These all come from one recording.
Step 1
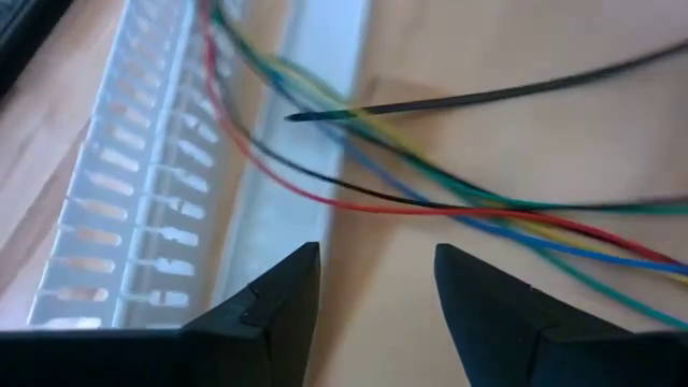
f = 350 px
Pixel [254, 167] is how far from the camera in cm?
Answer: It's about 20.8cm away.
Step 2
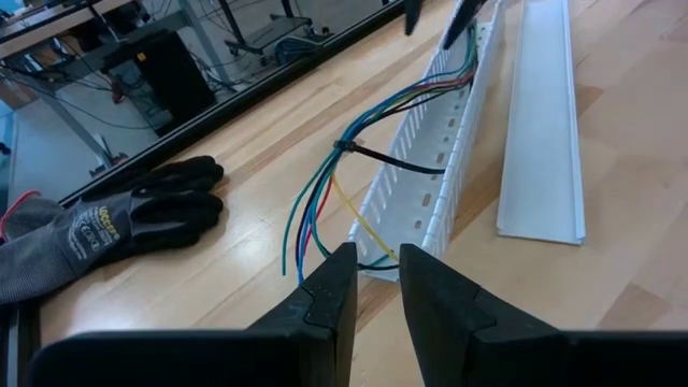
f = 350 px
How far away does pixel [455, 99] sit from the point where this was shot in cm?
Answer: The depth is 35.5cm.
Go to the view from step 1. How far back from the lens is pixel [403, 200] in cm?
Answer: Roughly 17.5cm.
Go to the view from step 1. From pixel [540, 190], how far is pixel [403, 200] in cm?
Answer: About 6.3cm apart.
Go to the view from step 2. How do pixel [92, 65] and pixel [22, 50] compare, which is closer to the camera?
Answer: Going with pixel [22, 50].
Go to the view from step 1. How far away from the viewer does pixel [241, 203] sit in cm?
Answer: That's 20.4cm.
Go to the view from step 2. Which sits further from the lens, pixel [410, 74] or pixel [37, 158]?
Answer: Pixel [37, 158] is further.
